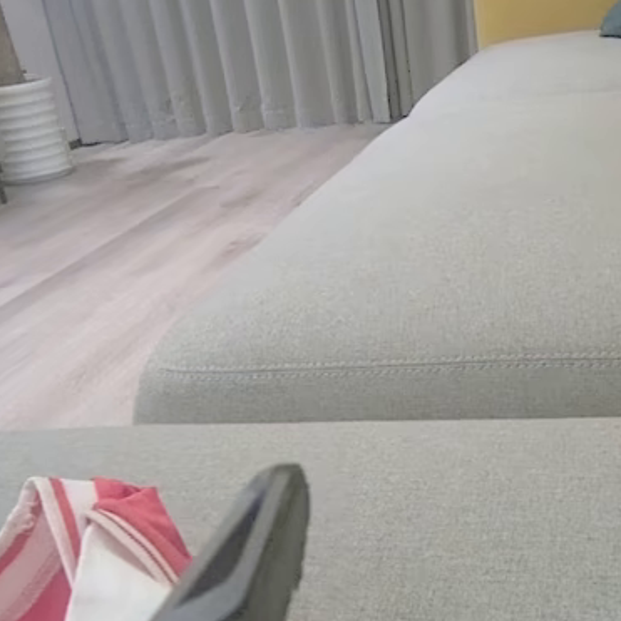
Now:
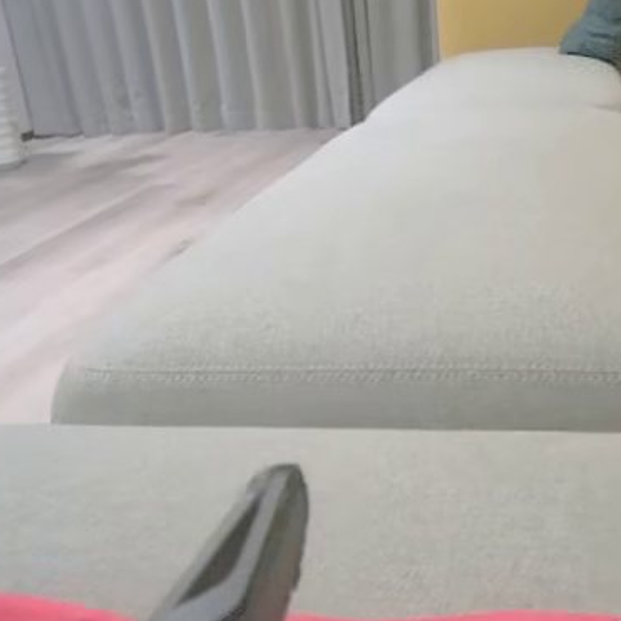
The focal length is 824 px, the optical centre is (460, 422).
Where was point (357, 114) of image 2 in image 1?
[396, 108]
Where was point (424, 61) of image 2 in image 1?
[461, 51]
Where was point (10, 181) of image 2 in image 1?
[62, 189]
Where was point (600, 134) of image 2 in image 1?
out of view
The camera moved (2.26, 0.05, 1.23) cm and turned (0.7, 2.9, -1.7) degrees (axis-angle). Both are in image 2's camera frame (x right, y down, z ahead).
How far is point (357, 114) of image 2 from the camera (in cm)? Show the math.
In image 1: (396, 108)
Lens distortion: small
Corrected for the turn = (396, 108) rotated by (-0.7, -2.9, 1.7) degrees = (363, 116)
Shift in x = 363 − 357 = 6 px, too small to triangulate
Depth ≈ 367.3 cm
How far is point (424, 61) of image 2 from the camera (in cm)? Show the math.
In image 1: (461, 51)
Lens distortion: small
Corrected for the turn = (461, 51) rotated by (-0.7, -2.9, 1.7) degrees = (430, 62)
Shift in x = 430 − 424 = 6 px, too small to triangulate
Depth ≈ 356.5 cm
